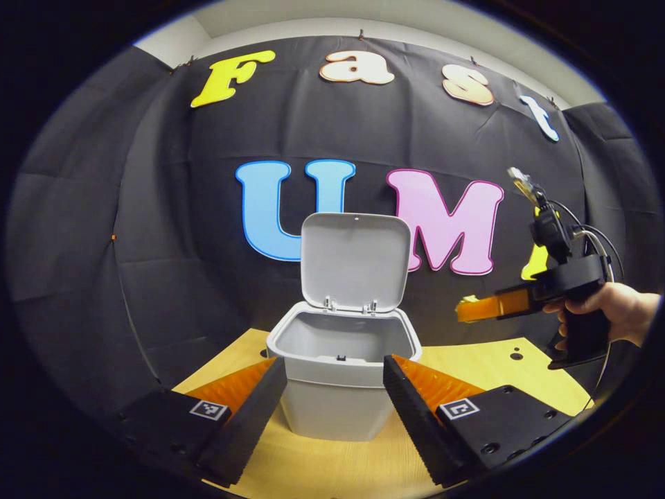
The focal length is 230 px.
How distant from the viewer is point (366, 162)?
0.54 meters

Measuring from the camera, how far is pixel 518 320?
597 mm

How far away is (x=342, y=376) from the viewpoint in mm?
221

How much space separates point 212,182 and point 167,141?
12.01 inches

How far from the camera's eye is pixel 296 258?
606 mm

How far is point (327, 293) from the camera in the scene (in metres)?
0.42

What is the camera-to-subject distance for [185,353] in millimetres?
656

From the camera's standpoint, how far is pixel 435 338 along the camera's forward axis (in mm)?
652

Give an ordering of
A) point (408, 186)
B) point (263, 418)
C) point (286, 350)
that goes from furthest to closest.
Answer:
point (408, 186), point (286, 350), point (263, 418)

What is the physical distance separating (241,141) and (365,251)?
511mm

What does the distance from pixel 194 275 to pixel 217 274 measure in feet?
0.33

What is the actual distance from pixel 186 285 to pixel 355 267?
0.65 m

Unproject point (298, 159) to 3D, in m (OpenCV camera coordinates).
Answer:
(-0.093, -0.274, 0.546)

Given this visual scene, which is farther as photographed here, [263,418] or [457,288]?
[457,288]

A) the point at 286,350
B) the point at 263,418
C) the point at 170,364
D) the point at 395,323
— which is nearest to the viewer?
the point at 263,418

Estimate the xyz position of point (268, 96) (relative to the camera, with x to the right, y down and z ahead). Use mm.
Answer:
(-198, -533, 503)

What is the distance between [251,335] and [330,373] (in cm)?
59.7

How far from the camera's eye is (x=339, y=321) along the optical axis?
42.0cm

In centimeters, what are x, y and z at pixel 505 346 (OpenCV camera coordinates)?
(67.9, 42.8, 58.8)

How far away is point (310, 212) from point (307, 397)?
47.9cm

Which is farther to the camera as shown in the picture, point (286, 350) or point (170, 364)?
point (170, 364)

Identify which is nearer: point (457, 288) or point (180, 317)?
point (457, 288)

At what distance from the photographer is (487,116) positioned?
456 millimetres
